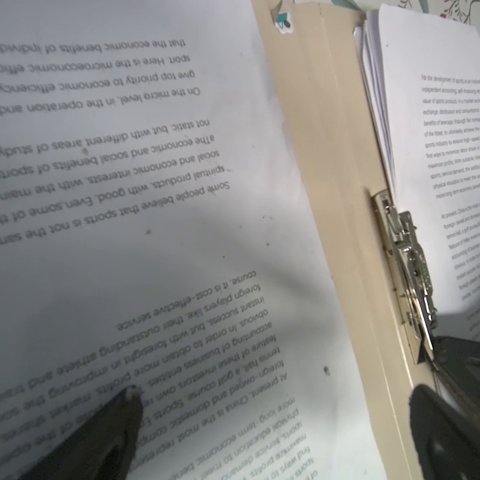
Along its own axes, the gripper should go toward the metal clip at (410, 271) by 80 mm right and 4 mm up.
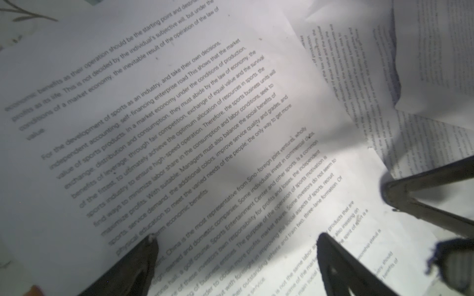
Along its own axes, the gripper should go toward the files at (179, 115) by 37 mm left and 56 mm up.
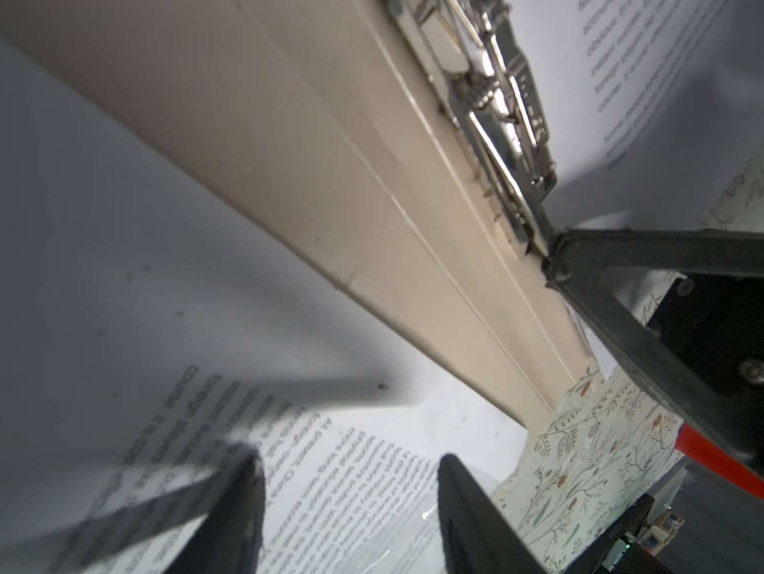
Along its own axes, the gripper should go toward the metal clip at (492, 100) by 36 mm right and 88 mm up.
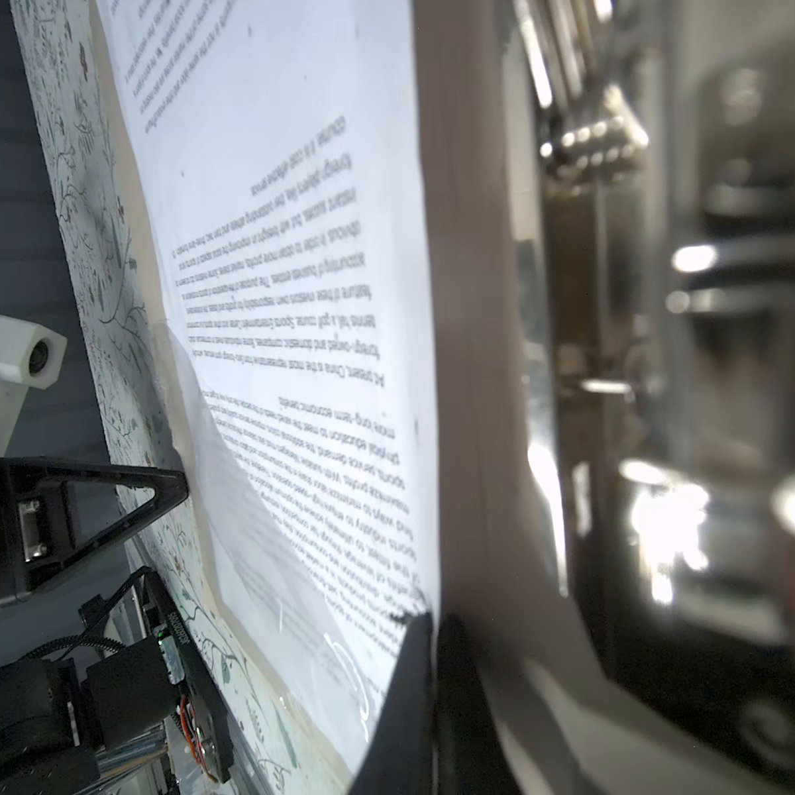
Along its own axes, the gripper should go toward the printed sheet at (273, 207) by 37 mm left and 76 mm up.
